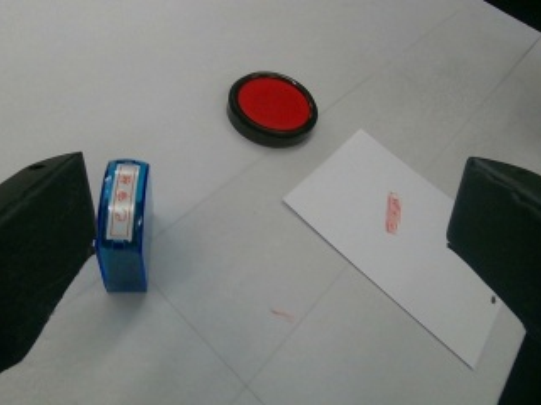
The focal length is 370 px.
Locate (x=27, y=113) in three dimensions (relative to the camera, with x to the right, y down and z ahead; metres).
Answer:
(-0.160, -0.059, 0.230)

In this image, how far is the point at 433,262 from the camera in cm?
25.0

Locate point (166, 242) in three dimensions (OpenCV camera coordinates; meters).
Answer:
(-0.060, 0.023, 0.208)

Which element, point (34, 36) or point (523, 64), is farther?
point (523, 64)

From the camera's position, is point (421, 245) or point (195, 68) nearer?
point (421, 245)

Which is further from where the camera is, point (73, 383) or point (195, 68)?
point (195, 68)

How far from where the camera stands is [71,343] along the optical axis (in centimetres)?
16.9

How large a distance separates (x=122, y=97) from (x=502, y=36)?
444mm

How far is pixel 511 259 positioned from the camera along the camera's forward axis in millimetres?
75

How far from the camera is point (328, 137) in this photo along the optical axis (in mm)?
287

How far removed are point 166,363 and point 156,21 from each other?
0.28 m

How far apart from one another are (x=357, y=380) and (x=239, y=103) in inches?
7.61

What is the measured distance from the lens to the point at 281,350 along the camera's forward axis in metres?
0.19

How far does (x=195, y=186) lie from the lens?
23.3 centimetres

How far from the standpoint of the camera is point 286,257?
8.79 inches

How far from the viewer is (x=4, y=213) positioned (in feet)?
0.20
